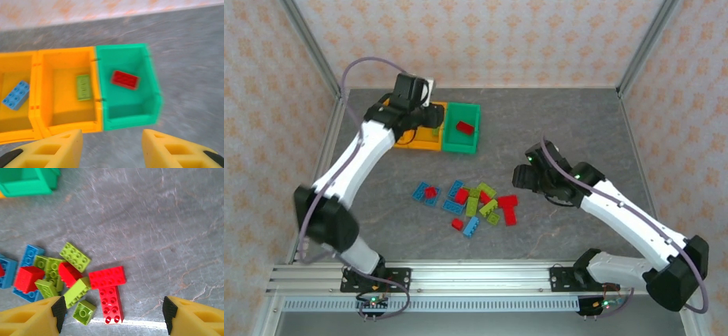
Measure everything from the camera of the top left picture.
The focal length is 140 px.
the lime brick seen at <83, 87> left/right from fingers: Left: 2.8 in.
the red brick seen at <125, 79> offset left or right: Right: 1.3 in.
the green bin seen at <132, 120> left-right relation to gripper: Right.
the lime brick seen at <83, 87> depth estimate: 13.4 in.
